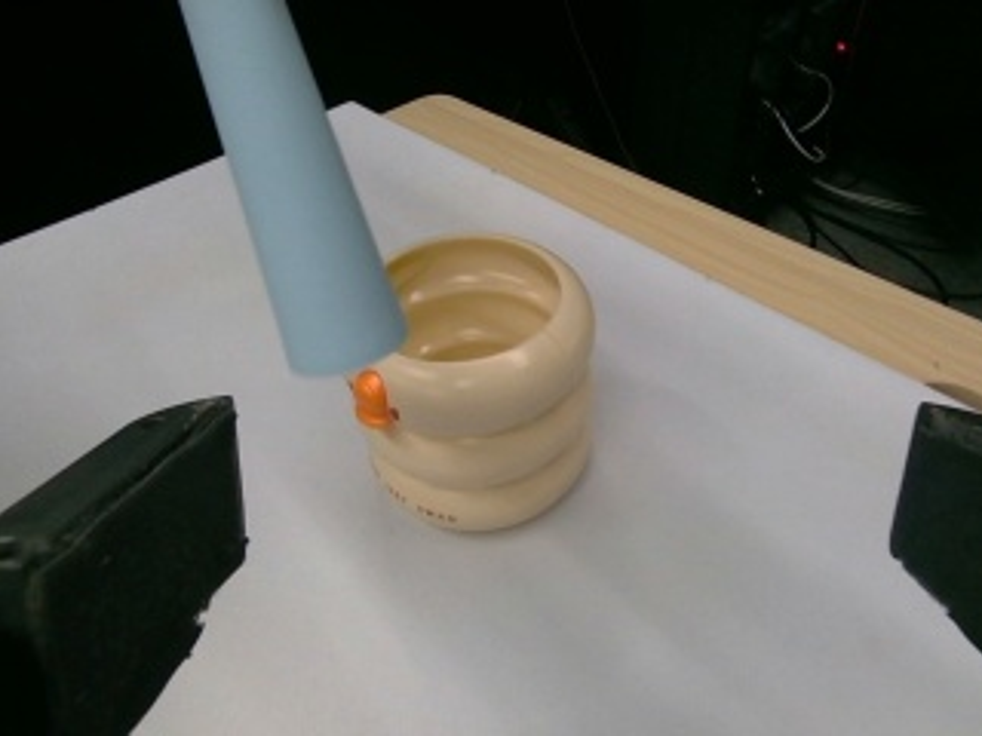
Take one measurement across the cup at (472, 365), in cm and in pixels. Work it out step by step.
Real size ≈ 12.6 cm
Edges: (467, 532), (476, 237)
Size in the image = √((476 - 467)² + (532 - 237)²) = 295 px
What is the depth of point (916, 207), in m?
1.542
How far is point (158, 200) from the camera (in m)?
0.525
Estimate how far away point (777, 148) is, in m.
1.521
